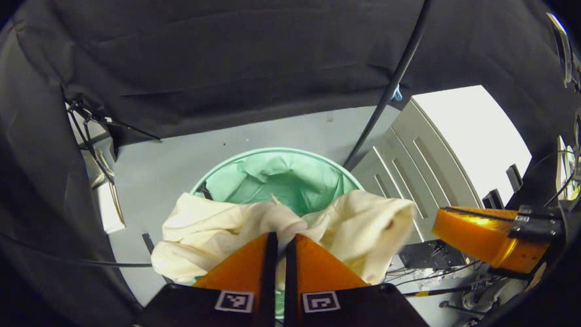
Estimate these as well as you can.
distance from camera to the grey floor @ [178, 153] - 839 millimetres
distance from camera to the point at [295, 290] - 84 millimetres
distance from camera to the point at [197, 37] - 424 millimetres
